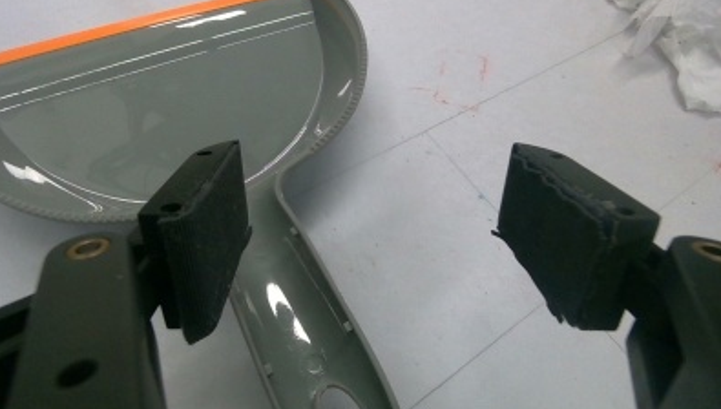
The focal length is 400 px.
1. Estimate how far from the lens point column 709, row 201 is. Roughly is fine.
Estimated at 19 centimeters.
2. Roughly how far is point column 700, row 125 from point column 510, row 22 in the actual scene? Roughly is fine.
My estimate is 12 centimeters.
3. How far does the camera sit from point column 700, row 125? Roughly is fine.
The depth is 21 centimeters.
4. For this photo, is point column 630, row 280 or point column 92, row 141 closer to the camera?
point column 630, row 280
